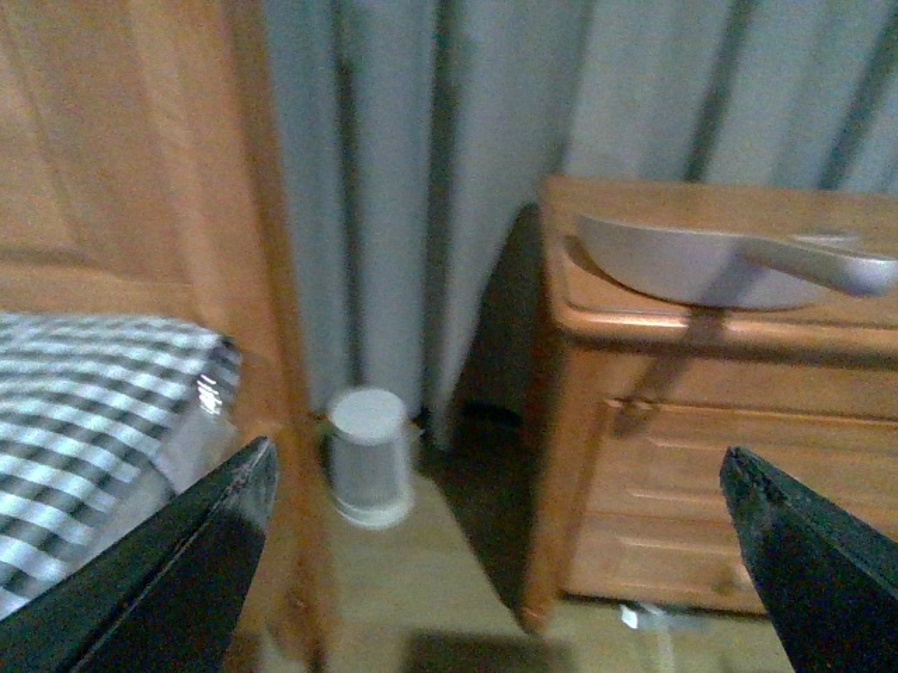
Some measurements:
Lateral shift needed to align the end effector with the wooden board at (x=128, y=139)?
21.6 centimeters left to line up with the wooden board at (x=128, y=139).

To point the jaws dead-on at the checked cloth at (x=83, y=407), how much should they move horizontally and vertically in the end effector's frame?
The sideways and vertical offset from the gripper's axis to the checked cloth at (x=83, y=407) is 21.7 centimeters left and 12.1 centimeters down.

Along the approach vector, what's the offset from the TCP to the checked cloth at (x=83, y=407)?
About 18.0 centimeters, forward only.

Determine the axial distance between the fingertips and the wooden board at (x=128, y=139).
30.1 centimeters from the fingertips.

